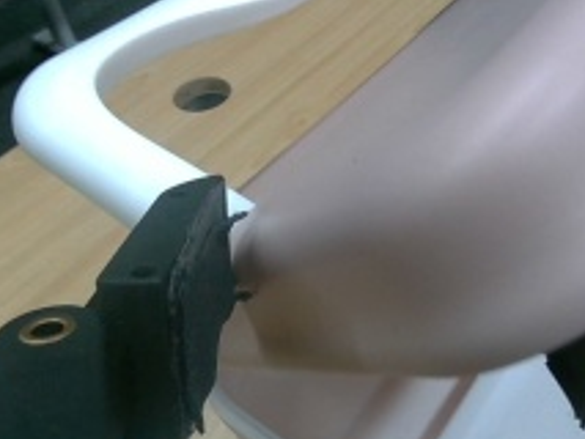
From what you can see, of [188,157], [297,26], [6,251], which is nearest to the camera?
[6,251]

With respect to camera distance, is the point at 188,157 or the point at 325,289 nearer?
the point at 325,289

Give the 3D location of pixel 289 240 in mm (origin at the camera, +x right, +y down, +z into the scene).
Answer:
(0, 3, 94)

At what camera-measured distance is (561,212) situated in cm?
7.2

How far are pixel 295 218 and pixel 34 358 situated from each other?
1.64 inches

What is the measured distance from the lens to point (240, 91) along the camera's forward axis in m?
0.52

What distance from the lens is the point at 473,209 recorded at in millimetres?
72

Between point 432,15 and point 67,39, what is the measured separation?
1.55 m

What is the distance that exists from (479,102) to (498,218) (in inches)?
0.58

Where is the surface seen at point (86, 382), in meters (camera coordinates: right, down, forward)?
(-0.022, 0.017, 0.065)

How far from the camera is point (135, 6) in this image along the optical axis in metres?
2.07

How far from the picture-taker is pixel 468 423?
0.18 meters

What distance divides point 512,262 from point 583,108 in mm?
21

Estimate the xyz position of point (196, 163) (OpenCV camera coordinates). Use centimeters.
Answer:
(-7.1, -4.2, 45.9)

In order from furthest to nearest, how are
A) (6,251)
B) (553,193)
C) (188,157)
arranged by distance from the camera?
(188,157), (6,251), (553,193)

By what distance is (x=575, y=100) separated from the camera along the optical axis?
7.3cm

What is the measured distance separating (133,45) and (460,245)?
10.3 cm

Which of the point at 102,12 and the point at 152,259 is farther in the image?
the point at 102,12

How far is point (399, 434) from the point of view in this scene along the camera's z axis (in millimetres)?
189

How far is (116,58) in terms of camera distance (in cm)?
14.3

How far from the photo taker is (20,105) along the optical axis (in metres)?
0.14

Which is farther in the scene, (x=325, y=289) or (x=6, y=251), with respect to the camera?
(x=6, y=251)

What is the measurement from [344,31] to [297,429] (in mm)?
444
